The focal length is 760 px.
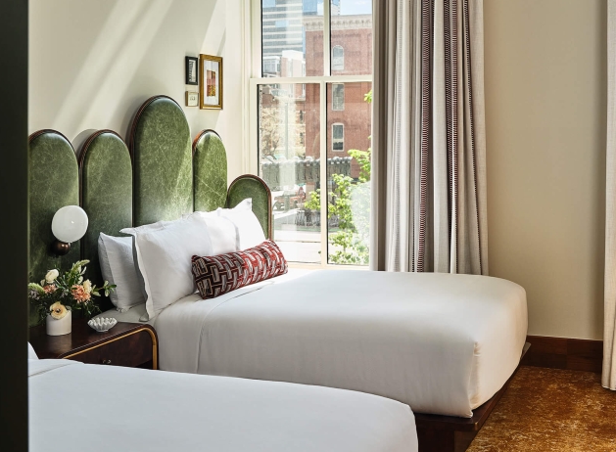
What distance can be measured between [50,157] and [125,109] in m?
0.78

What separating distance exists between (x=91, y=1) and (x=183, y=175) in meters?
1.20

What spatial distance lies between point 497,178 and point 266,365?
2.19 meters

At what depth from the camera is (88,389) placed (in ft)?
8.16

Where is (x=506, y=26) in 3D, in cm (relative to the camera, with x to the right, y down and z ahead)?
(126, -126, 478)

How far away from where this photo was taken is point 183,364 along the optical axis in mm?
3674

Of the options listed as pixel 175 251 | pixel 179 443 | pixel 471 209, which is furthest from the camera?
pixel 471 209

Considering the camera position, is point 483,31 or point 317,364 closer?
point 317,364

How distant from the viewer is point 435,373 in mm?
3138

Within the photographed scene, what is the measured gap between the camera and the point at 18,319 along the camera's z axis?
0.72m

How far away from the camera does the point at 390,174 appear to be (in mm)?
5043

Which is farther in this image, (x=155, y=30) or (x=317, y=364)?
(x=155, y=30)

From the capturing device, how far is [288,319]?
3.51 meters

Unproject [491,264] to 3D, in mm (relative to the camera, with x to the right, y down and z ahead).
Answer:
(1195, 252, 4914)

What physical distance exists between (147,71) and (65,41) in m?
0.73

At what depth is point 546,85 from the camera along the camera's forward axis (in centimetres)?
469

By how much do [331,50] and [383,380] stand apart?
2978 mm

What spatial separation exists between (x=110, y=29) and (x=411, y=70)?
1884 mm

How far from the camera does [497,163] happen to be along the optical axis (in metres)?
4.85

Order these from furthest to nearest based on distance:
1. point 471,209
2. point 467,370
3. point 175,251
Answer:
point 471,209
point 175,251
point 467,370

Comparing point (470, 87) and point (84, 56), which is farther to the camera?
point (470, 87)

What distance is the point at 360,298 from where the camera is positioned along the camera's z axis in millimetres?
3797

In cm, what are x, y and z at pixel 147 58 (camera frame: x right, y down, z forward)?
(-94, -98, 454)
